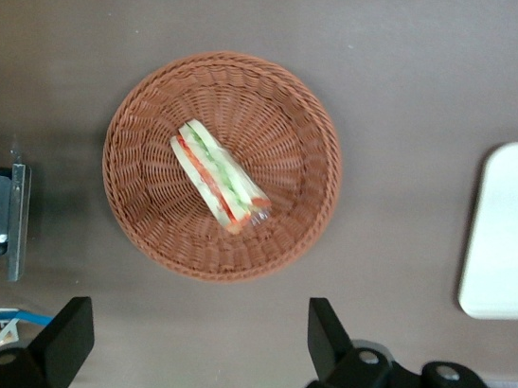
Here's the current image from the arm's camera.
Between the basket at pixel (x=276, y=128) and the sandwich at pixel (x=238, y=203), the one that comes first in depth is the sandwich.
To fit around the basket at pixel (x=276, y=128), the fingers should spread 29 centimetres.
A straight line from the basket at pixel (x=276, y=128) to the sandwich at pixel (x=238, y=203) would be 13 centimetres long.
